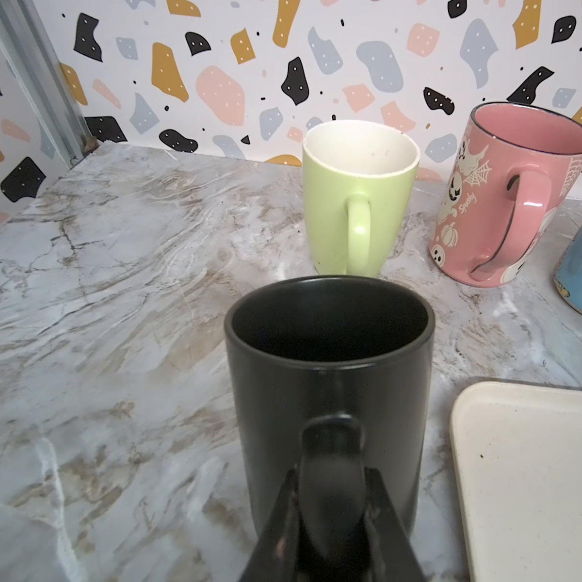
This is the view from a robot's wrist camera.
If the camera may only move in a straight line, which of the green mug at (359, 156) or the black mug at (332, 318) is the shorter trip to bump? -> the black mug
With y measured downward from the top of the image, whose center has the higher y number, the black mug at (332, 318) or the green mug at (359, 156)? -> the black mug
